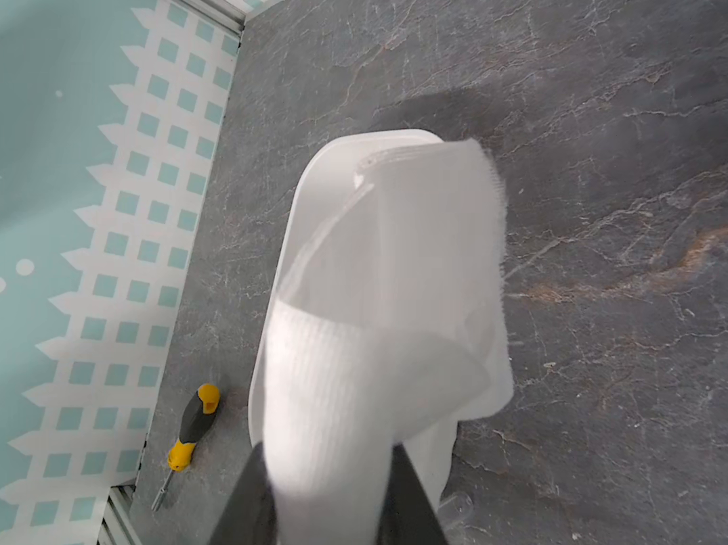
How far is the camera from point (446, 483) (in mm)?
323

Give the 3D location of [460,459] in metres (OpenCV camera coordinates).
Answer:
(0.061, 0.111, 0.320)

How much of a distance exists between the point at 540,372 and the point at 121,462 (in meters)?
0.674

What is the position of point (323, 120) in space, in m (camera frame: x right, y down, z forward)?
(-0.047, -0.160, 0.489)

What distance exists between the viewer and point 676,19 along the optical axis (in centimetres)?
26.7

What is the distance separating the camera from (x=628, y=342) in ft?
0.867

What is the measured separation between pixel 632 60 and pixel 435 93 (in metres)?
0.146

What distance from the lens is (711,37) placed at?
255mm

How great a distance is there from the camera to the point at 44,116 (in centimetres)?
56.9

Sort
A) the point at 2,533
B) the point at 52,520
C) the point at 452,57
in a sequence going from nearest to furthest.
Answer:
1. the point at 452,57
2. the point at 2,533
3. the point at 52,520

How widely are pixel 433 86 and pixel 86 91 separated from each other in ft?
1.705

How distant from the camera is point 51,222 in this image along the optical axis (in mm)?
594

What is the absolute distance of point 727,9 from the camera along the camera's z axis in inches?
9.90

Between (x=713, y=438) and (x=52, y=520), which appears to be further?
(x=52, y=520)

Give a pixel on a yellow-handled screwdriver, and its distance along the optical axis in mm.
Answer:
(194, 420), 516 mm

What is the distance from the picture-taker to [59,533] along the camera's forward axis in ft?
2.160

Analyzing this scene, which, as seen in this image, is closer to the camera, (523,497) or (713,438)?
(713,438)

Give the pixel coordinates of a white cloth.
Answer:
(383, 316)

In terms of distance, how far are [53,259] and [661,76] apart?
0.700 meters
